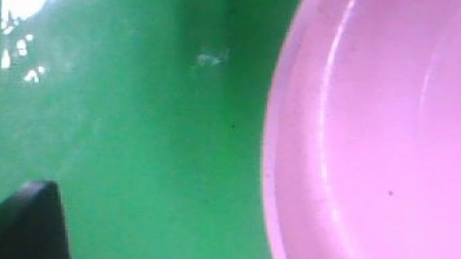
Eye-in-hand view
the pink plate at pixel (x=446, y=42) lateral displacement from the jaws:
right by 4.7 cm
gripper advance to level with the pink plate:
6.0 cm
